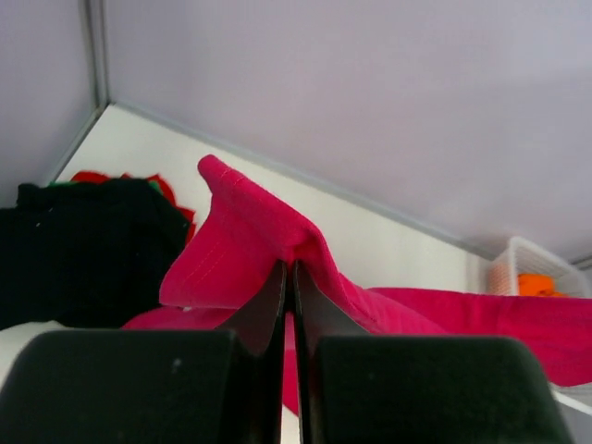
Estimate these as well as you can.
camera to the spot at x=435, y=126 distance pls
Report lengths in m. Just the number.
0.66
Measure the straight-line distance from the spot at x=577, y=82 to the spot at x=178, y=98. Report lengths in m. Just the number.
0.68
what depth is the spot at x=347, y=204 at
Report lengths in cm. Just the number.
85
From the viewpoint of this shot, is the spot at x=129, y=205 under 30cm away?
No
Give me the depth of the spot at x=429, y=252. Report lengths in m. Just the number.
0.88
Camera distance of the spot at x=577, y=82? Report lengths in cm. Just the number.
55
